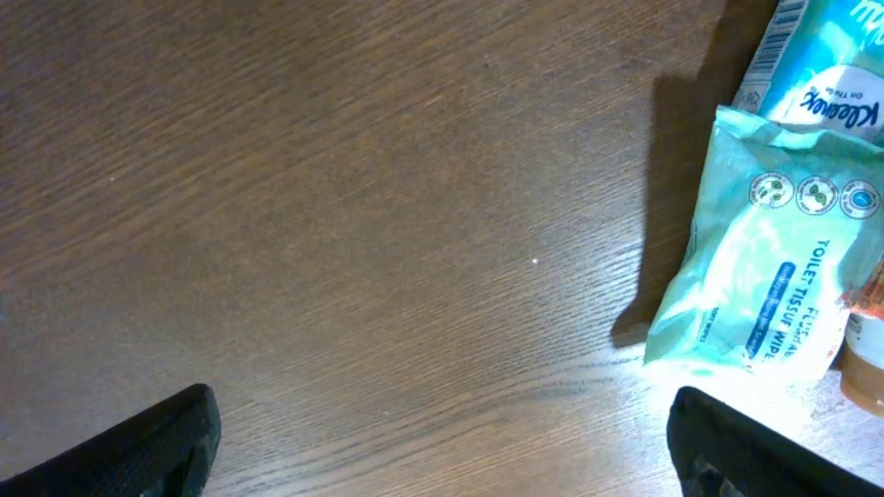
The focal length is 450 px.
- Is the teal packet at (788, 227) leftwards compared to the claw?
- No.
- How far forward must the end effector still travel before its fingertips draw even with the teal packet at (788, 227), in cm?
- Approx. 8.6 cm.
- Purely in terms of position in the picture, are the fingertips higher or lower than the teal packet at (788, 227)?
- Lower.
